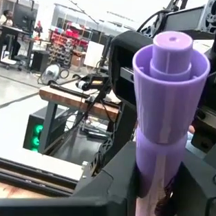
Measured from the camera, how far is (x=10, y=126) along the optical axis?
8.601 ft

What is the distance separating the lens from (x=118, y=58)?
0.583 feet

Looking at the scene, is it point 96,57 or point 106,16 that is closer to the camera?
point 96,57

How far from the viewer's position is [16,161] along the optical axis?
2.082 feet

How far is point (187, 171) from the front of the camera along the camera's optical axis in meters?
0.07

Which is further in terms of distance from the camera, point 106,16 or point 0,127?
point 106,16

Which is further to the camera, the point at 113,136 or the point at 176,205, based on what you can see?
the point at 113,136

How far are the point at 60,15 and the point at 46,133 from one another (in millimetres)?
3486

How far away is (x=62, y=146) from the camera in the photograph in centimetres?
196.4

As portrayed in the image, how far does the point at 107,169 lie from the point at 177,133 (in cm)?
2.6

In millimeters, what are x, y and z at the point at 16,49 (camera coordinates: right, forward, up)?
(-1780, 4711, 1146)

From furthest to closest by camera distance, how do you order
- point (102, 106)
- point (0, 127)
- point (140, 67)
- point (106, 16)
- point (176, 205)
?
1. point (106, 16)
2. point (0, 127)
3. point (102, 106)
4. point (176, 205)
5. point (140, 67)

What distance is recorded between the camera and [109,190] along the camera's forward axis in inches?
2.42

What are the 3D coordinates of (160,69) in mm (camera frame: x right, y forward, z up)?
(13, 55, 9)

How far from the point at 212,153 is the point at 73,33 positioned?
15.184 feet

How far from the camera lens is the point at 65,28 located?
14.643 ft

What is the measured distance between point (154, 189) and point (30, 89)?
421.9 centimetres

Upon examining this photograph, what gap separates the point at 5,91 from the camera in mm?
3643

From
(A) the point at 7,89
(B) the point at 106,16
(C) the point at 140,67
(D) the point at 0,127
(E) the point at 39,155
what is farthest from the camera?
(B) the point at 106,16

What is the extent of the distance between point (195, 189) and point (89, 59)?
2184mm

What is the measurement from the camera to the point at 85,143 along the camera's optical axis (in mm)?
2170

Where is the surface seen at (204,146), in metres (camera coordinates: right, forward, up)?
(0.076, 0.166, -0.030)

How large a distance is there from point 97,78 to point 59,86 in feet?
1.10
